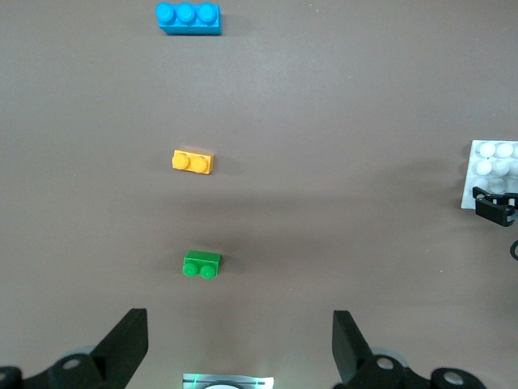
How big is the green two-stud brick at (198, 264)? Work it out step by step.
True span ≈ 6.3 cm
Opposite edges: (184, 262), (218, 267)
Span in the image = √((218 - 184)² + (267 - 262)²) = 34 px
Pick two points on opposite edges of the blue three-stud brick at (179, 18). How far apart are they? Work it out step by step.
True span ≈ 9.6 cm
Opposite edges: (157, 18), (220, 18)
Span in the image = 220 - 157 = 63 px
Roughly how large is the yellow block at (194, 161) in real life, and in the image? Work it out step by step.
True span ≈ 6.8 cm
Opposite edges: (172, 158), (212, 164)
Span in the image = √((212 - 172)² + (164 - 158)²) = 40 px
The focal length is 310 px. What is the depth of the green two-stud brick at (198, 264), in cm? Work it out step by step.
Depth = focal length × true span / span in the image = 310 × 6.3 / 34 = 57.4 cm
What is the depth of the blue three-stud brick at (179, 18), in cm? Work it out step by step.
Depth = focal length × true span / span in the image = 310 × 9.6 / 63 = 47.2 cm
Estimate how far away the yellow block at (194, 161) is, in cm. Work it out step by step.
Depth = focal length × true span / span in the image = 310 × 6.8 / 40 = 52.7 cm
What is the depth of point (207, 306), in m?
0.64
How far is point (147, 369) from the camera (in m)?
0.68
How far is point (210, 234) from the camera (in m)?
0.60
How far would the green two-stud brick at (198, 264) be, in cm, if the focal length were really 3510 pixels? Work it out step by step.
Depth = focal length × true span / span in the image = 3510 × 6.3 / 34 = 650.4 cm
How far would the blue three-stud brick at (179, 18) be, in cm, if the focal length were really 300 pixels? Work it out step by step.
Depth = focal length × true span / span in the image = 300 × 9.6 / 63 = 45.7 cm
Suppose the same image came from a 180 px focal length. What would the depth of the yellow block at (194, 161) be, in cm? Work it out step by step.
Depth = focal length × true span / span in the image = 180 × 6.8 / 40 = 30.6 cm
